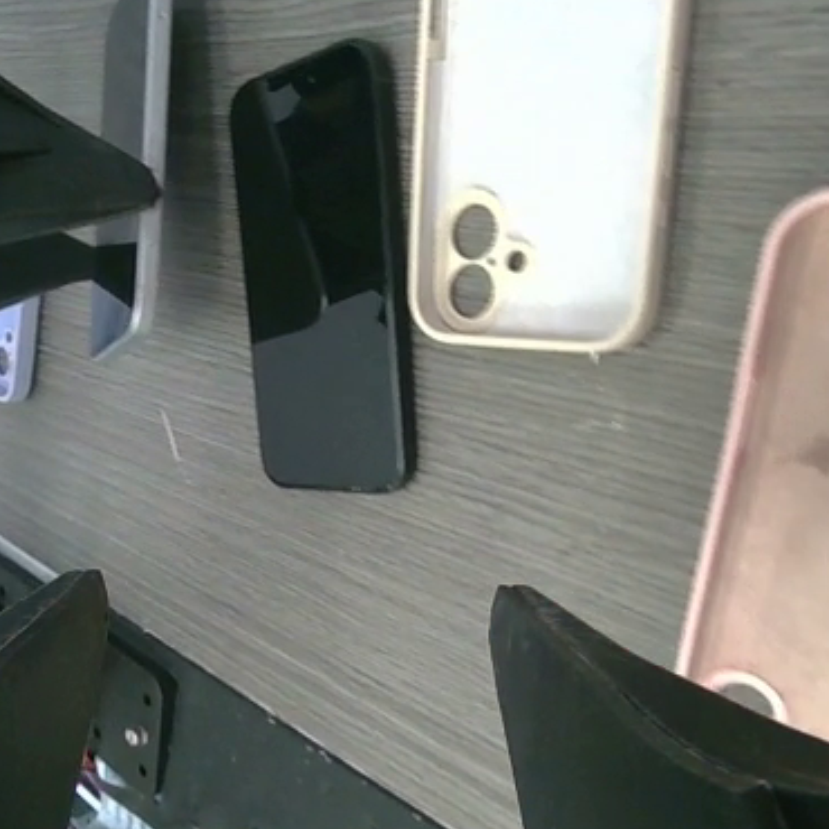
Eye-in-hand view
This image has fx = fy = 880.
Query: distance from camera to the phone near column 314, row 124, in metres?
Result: 0.293 m
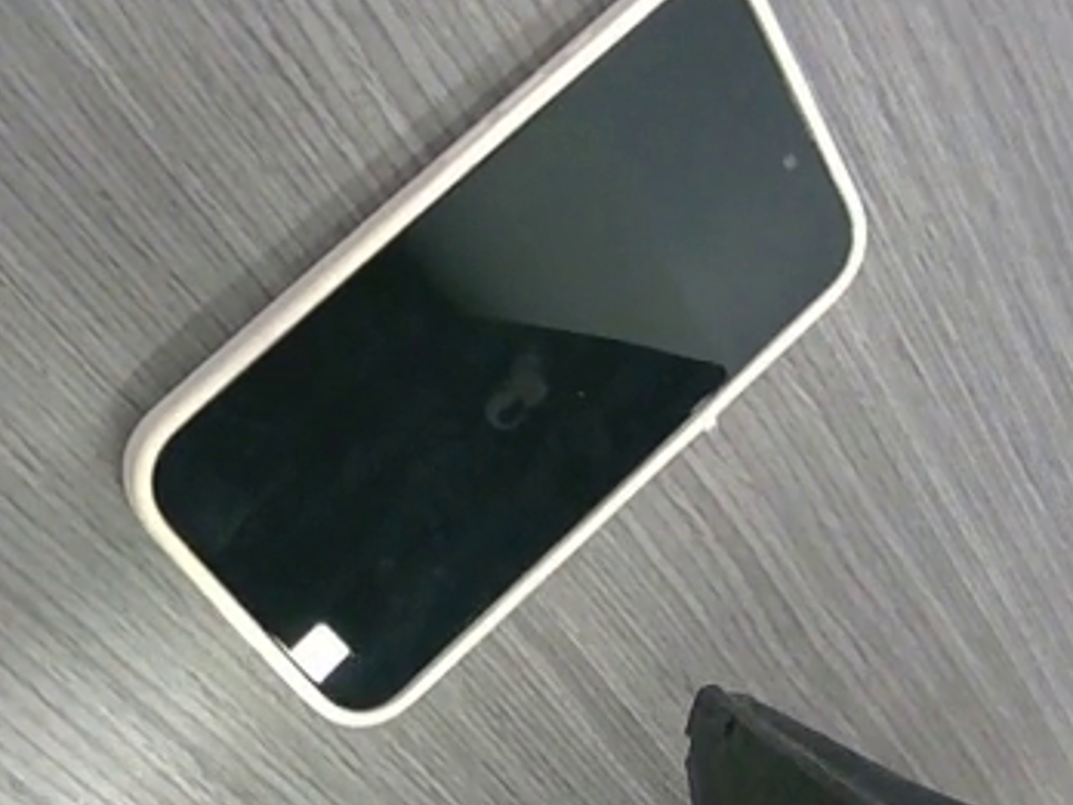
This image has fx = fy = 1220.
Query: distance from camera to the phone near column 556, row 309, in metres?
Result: 0.224 m
